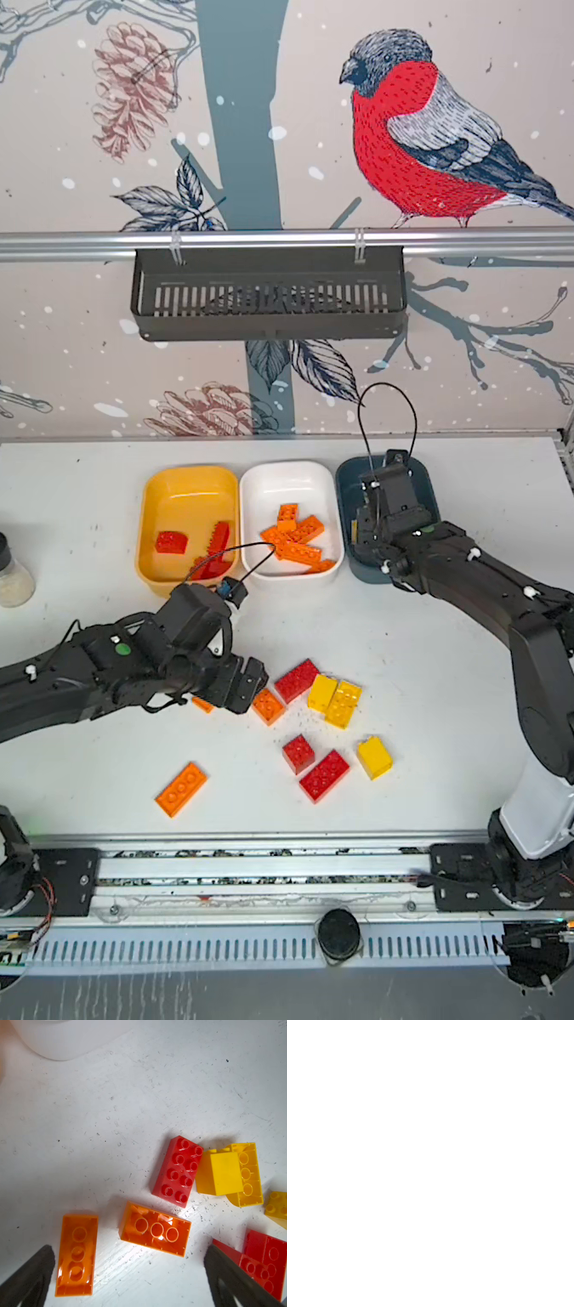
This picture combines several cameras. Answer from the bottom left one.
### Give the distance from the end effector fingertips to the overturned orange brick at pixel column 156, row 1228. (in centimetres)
7.0

